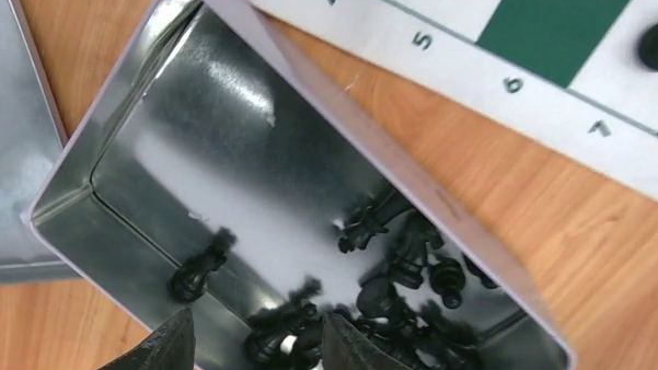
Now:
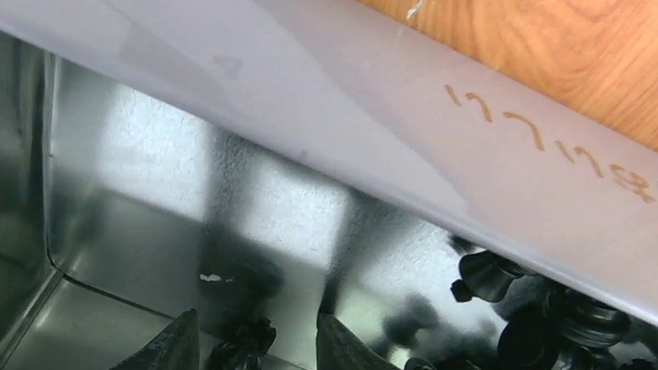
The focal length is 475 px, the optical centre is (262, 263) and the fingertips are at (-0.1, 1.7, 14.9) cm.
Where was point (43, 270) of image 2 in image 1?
[79, 182]
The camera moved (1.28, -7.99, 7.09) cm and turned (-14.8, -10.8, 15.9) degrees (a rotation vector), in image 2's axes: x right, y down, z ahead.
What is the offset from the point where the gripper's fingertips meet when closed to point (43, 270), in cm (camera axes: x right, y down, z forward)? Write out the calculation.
In image 1: (79, 182)
Lens distortion: small
Corrected for the turn = (79, 182) rotated by (14.8, 10.8, -15.9) degrees = (135, 101)
Parallax in y = 101 - 270 = -169 px
Pixels from centre = 101 - 263 = -162 px
Depth = (focal length * move down - pixels from centre * move ahead) / parallax = (475 * (-7.99) - (-162) * 7.09) / (-169) = (-3795.25 - (-1148.58)) / (-169) = -2646.67 / (-169) = 15.7 cm
Right of the camera = (x - centre x) * depth / focal length = (43 - 262) * 15.7 / 475 = -7.2 cm
Down from the camera = (y - centre y) * depth / focal length = (270 - 263) * 15.7 / 475 = 0.2 cm
Offset = (right, down, depth) - fingertips = (-7.2, 0.2, 15.7) - (-0.1, 1.7, 14.9) = (-7.1, -1.5, 0.8) cm
Would closing now pinch that exact spot? no
